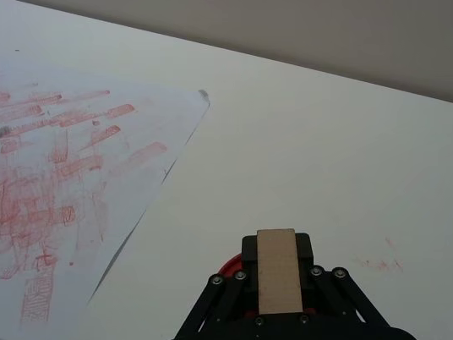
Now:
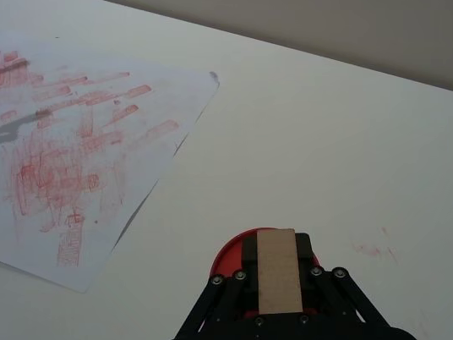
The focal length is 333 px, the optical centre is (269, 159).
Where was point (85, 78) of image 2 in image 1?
[59, 96]
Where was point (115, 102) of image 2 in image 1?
[93, 123]
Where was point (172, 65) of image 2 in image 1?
[158, 82]
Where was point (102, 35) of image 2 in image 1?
[78, 50]
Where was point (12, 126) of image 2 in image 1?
out of view
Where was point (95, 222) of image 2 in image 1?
[71, 263]
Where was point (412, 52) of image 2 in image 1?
[410, 68]
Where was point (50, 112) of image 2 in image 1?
[17, 134]
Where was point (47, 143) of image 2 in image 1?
[12, 170]
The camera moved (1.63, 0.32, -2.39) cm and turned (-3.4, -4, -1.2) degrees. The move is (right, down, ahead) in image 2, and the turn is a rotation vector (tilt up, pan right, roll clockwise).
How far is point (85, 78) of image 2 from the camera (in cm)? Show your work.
Same point in image 1: (59, 96)
Lens distortion: small
Corrected for the turn = (59, 96) rotated by (3.4, 4, 1.2) degrees = (89, 74)
Disparity in x = 89 - 85 = 4 px, too small to triangulate
Estimated depth ≈ 29.4 cm
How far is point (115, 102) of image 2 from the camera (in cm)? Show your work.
Same point in image 1: (93, 123)
Lens distortion: small
Corrected for the turn = (93, 123) rotated by (3.4, 4, 1.2) degrees = (121, 101)
Disparity in x = 121 - 115 = 6 px, too small to triangulate
Estimated depth ≈ 27.7 cm
